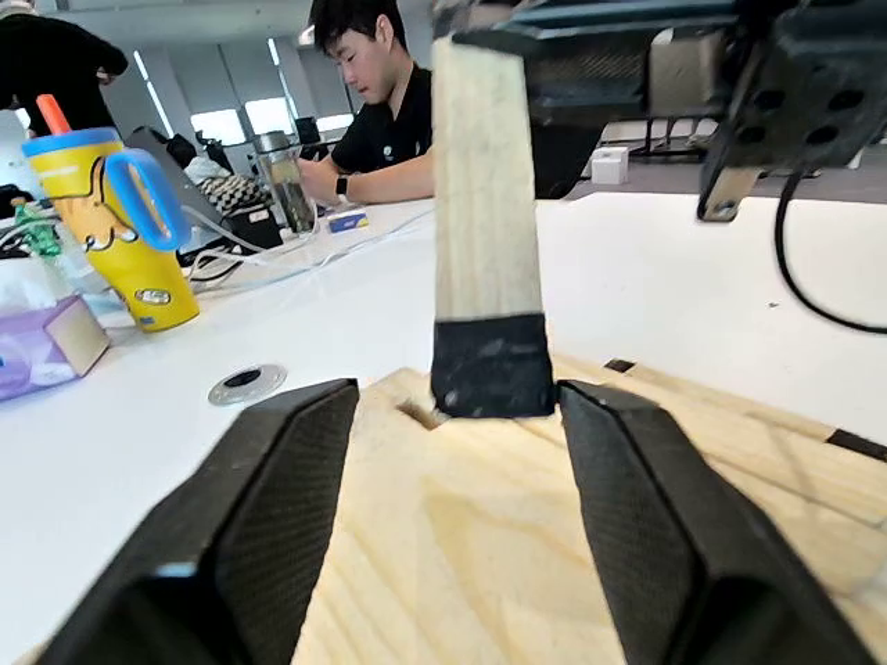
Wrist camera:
Prompt: The black cap — how wide is it in reality?
Response: 31 mm

Prompt: Which one's further back, the board or the black cap?
Response: the board

